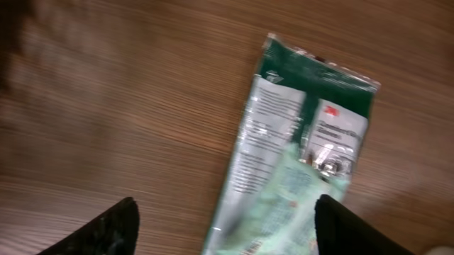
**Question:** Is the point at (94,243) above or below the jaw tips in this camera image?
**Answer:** below

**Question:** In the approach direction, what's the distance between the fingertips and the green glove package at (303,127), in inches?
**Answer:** 5.6 inches

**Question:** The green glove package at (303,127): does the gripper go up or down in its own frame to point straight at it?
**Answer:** down

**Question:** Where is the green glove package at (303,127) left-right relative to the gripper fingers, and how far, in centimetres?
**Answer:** 7.8 centimetres right

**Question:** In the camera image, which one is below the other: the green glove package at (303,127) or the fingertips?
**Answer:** the fingertips

